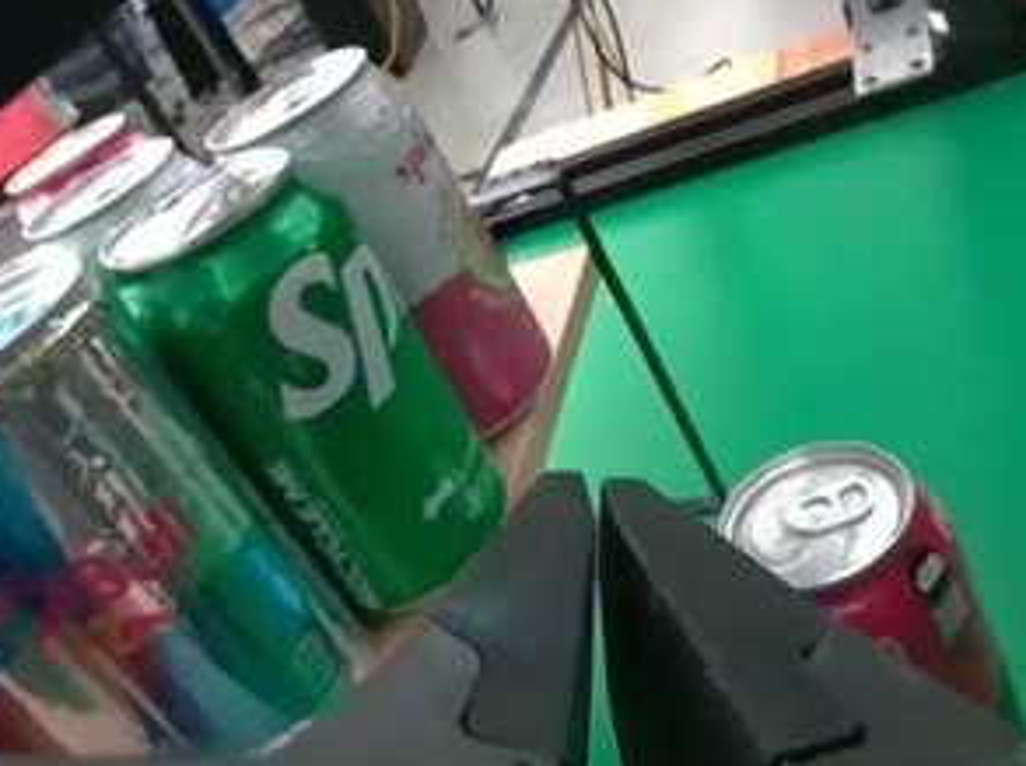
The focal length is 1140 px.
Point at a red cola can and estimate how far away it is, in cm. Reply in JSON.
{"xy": [835, 519], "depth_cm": 30.4}
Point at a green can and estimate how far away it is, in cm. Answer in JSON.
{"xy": [250, 281], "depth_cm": 26.1}
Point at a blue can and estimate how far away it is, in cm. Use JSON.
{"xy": [96, 491], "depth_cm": 23.8}
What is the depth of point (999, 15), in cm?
69.3
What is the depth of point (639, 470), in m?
0.563
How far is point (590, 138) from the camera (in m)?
0.905
